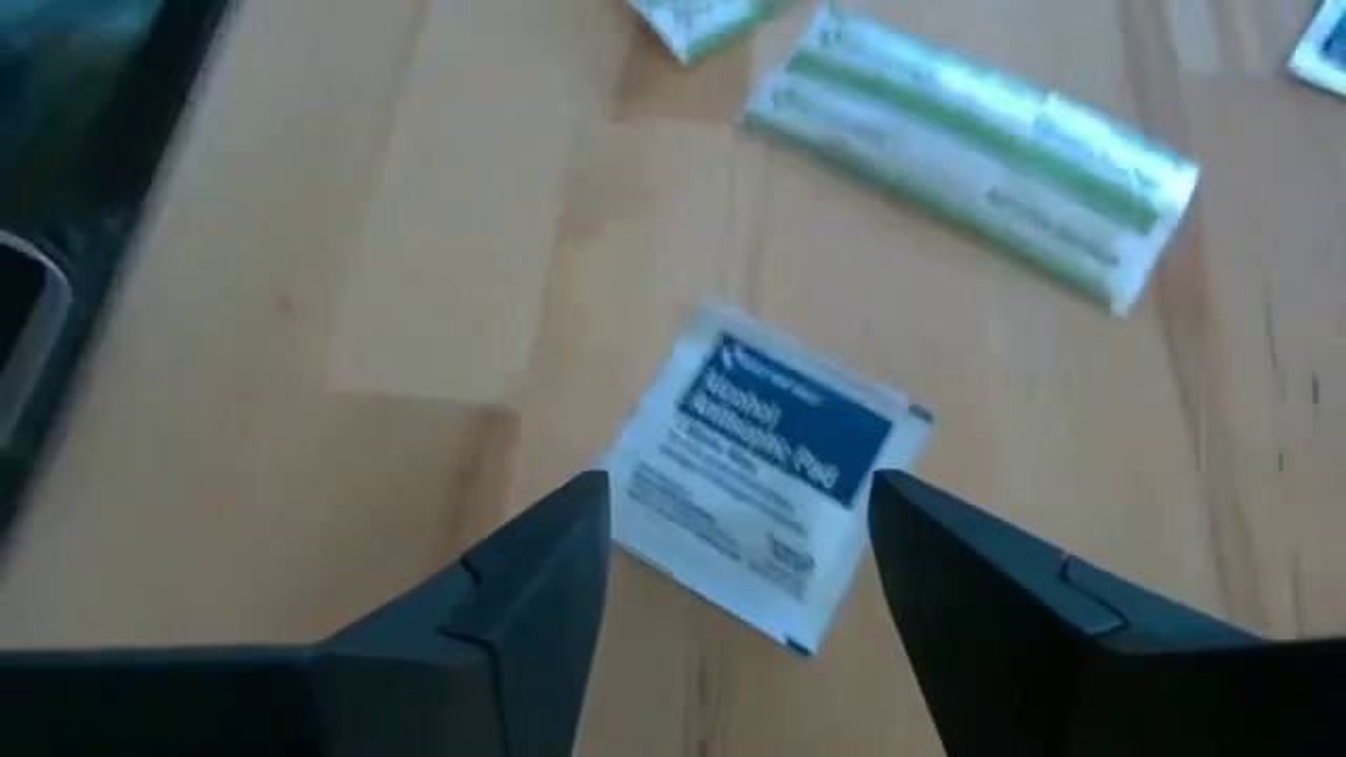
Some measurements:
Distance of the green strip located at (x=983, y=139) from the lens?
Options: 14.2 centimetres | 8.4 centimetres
14.2 centimetres
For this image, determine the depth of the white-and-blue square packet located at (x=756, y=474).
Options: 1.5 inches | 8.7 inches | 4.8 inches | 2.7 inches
4.8 inches
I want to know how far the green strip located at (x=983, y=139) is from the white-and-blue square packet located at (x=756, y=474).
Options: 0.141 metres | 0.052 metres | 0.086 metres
0.086 metres
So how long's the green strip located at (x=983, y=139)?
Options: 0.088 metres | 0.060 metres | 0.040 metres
0.088 metres
